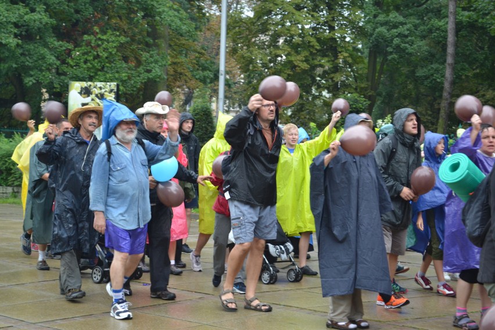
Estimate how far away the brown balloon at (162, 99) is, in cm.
953.1
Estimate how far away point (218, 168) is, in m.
7.652
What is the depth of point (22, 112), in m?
11.148
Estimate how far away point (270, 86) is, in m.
6.391
